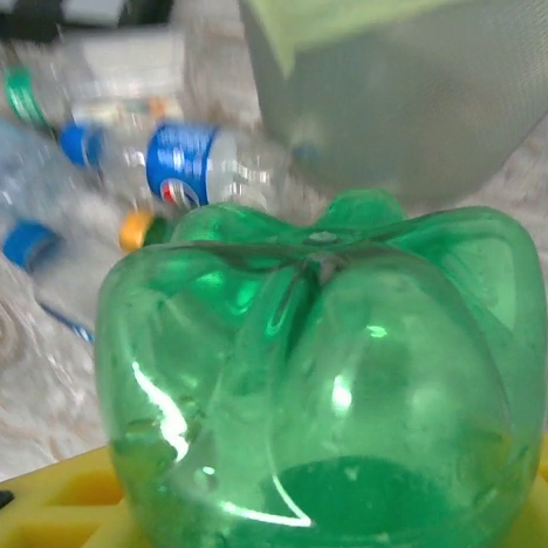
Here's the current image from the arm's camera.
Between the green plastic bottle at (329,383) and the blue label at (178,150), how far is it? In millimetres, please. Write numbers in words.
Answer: two hundred sixty-eight millimetres
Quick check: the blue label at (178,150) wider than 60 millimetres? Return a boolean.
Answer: false
